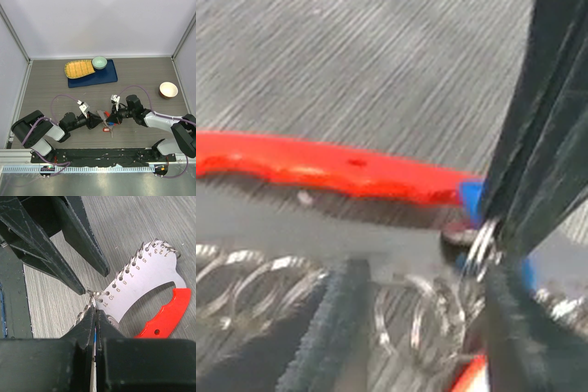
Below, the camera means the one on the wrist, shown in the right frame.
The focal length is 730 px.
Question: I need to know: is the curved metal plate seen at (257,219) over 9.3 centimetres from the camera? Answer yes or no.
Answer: Yes.

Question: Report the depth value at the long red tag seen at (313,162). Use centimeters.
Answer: Approximately 21.5 centimetres.

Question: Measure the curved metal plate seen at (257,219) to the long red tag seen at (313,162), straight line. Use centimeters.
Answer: Approximately 3.8 centimetres.

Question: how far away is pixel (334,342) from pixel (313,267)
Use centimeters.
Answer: Approximately 6.9 centimetres.

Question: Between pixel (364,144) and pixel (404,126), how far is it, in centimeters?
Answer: Approximately 1.9 centimetres.

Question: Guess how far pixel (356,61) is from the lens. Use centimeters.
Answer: Approximately 26.7 centimetres.

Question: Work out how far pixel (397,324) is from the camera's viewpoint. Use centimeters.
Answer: Approximately 16.9 centimetres.

